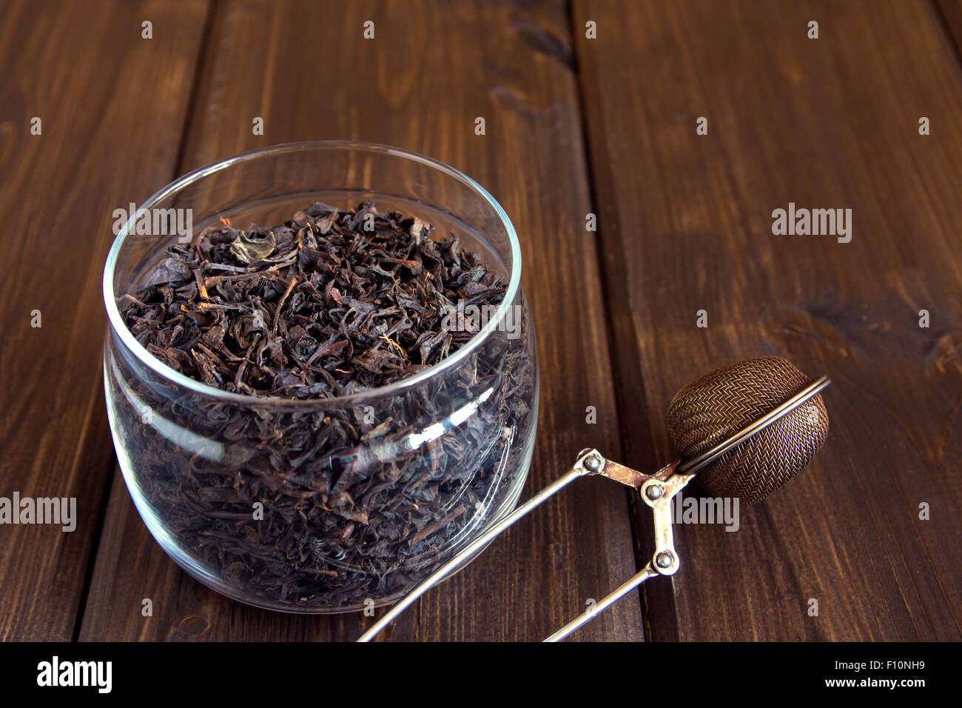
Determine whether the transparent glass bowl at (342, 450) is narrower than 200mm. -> Yes
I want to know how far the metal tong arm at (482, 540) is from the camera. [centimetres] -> 36.6cm
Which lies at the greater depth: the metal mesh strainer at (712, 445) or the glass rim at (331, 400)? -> The metal mesh strainer
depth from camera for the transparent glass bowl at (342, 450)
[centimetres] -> 33.5cm
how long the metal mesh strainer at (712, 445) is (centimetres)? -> 13.9cm
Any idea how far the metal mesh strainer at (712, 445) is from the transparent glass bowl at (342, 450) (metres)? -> 0.104m
